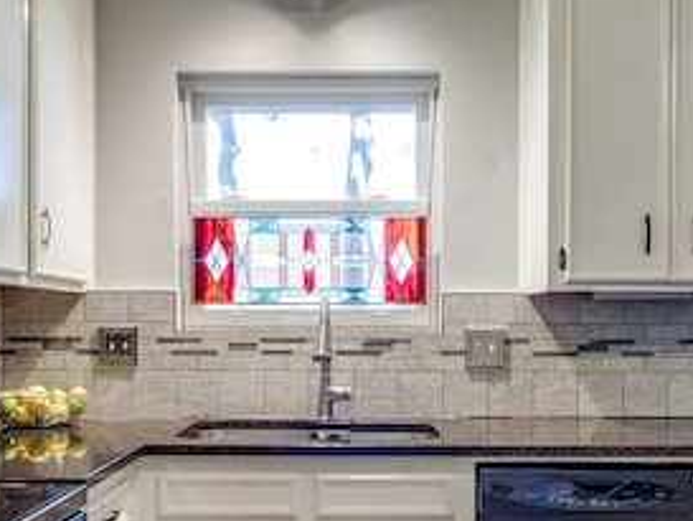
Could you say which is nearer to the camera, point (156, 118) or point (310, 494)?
point (310, 494)

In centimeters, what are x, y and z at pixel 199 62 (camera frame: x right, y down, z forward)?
(-47, -62, 282)

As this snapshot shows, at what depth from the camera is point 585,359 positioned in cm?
271

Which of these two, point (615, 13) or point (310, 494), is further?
point (615, 13)

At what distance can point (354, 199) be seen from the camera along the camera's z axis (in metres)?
2.91

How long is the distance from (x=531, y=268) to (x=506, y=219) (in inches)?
8.6

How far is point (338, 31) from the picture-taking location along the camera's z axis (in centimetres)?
283

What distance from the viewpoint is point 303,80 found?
9.45 feet

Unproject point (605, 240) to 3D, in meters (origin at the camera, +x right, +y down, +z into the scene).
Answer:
(0.73, -0.05, 2.45)

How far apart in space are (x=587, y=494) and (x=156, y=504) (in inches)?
42.7

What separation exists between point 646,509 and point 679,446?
7.1 inches

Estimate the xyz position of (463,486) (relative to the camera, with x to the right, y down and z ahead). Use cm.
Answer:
(30, 57, 213)

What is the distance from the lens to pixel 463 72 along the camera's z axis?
283 cm

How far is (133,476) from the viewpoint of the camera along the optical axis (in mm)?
2088

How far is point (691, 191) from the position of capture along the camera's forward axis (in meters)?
2.47

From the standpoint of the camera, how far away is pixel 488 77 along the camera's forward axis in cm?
282

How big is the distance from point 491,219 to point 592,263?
0.44m

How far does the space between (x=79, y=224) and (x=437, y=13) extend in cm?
131

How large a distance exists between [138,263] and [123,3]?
32.3 inches

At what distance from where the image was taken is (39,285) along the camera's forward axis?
7.60 feet
